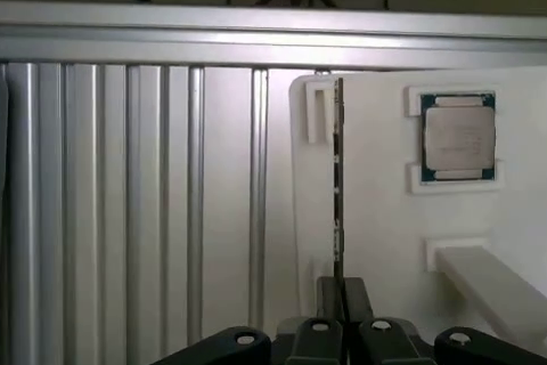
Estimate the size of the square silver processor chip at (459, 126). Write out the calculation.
Physical size ≈ 4.9 cm
Endpoints: (459, 96), (459, 179)
Size in pixels = 179 − 96 = 83 px
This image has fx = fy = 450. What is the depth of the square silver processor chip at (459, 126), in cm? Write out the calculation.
Depth = focal length × physical size / size in pixels = 450 × 4.9 / 83 = 26.6 cm
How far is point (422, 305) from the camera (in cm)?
27.8
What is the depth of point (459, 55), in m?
0.279
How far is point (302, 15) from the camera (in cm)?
27.6
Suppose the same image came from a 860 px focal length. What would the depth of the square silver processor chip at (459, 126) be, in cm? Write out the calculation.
Depth = focal length × physical size / size in pixels = 860 × 4.9 / 83 = 50.8 cm
